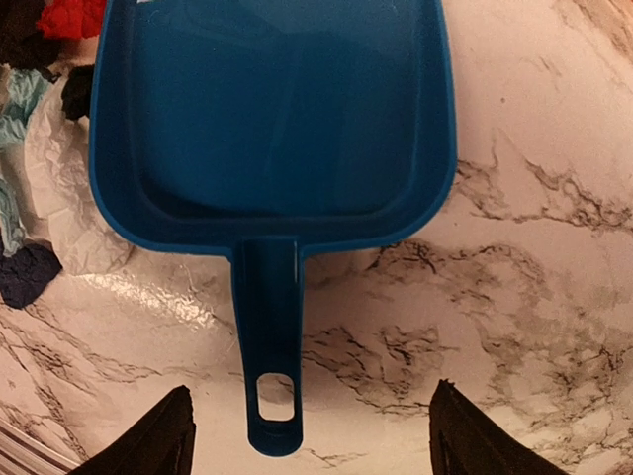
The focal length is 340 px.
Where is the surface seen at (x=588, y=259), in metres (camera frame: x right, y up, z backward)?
(0.134, -0.012, -0.125)

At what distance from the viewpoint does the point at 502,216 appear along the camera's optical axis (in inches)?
4.75

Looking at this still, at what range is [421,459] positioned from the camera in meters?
0.133

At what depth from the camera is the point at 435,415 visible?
8.5 cm

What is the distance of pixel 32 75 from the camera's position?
0.094 m

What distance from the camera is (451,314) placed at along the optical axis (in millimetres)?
124

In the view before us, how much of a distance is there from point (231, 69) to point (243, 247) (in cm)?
6.5

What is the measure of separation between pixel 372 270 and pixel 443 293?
31 mm

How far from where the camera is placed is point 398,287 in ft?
0.401

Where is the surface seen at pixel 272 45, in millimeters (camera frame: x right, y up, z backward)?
(-13, 69, -111)

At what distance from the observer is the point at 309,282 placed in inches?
4.76

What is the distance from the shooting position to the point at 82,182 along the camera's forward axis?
104 mm

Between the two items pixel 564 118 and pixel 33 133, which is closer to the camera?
pixel 33 133

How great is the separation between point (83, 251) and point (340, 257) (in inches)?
3.73

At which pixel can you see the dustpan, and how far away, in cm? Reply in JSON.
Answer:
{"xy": [272, 120], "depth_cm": 11.4}

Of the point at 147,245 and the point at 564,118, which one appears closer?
the point at 147,245

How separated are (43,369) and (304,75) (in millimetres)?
177
